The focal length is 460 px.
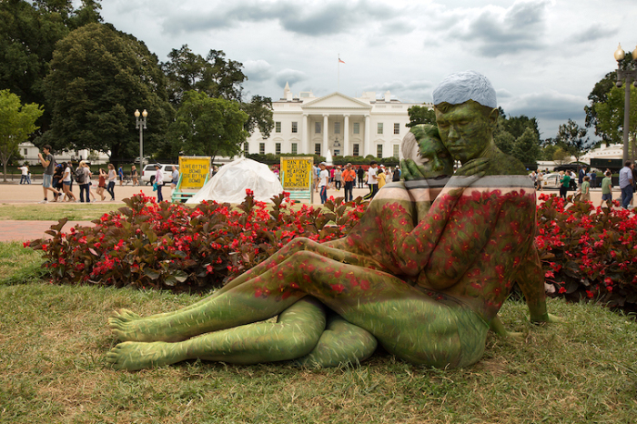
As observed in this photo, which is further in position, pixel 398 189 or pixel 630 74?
pixel 630 74

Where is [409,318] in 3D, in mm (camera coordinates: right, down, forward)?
(397, 464, 2006)

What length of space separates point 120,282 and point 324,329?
2661 millimetres

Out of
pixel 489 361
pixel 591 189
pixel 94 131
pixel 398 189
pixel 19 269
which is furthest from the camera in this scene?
pixel 94 131

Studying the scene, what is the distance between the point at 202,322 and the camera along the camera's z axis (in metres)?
2.15

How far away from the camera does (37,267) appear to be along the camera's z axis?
14.8ft

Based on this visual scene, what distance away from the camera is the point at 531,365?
2346 millimetres

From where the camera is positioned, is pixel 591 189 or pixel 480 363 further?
pixel 591 189

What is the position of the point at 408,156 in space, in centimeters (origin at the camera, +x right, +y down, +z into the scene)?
(41, -26, 212)

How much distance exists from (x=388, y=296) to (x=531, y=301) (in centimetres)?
110

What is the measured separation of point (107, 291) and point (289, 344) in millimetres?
2365

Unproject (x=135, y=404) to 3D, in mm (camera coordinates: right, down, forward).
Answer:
(-765, 802, 1928)

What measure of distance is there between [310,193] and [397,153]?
59.4m

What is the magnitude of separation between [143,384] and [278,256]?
82cm

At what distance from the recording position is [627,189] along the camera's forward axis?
545 inches

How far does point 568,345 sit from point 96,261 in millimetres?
3777

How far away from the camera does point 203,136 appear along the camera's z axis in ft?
136

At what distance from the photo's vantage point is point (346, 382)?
2084 millimetres

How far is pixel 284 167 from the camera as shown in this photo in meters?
15.7

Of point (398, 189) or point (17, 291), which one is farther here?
point (17, 291)

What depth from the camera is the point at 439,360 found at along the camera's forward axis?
207 centimetres

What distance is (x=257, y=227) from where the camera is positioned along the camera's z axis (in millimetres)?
4441

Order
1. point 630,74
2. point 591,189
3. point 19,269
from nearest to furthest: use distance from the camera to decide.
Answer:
point 19,269 → point 630,74 → point 591,189
